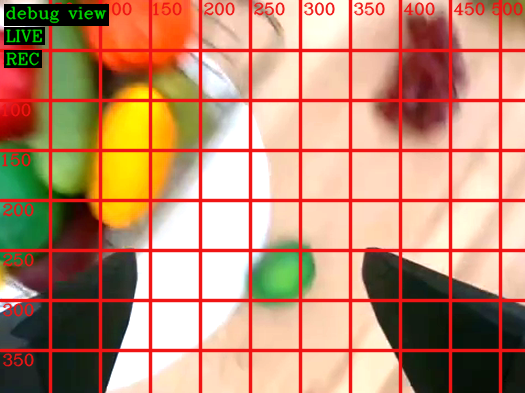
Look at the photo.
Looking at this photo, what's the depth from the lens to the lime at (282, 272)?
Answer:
0.296 m.
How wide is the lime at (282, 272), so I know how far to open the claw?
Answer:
0.056 m.
